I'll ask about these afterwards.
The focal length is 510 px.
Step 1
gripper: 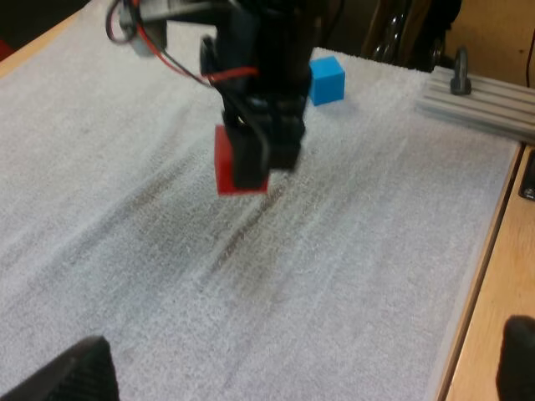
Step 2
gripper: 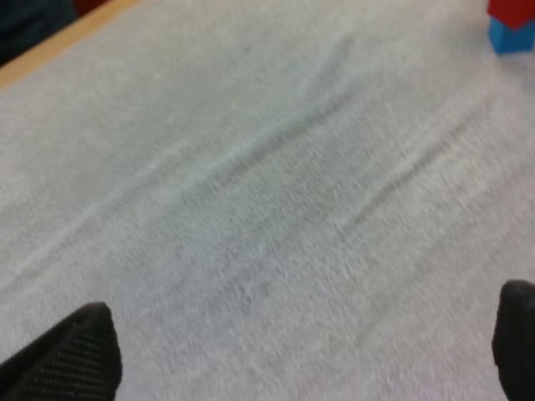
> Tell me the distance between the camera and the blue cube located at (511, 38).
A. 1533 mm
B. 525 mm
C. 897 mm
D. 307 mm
B
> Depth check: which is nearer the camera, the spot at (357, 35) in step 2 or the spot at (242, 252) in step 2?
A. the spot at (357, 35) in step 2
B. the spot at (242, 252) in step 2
B
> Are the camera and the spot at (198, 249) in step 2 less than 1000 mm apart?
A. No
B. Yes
B
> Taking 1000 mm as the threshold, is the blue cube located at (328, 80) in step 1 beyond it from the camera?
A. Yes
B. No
B
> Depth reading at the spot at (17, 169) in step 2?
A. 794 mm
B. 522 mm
B
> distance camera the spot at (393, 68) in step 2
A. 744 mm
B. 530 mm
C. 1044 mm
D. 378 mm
B
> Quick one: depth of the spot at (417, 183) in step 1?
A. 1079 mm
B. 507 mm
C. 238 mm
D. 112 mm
B
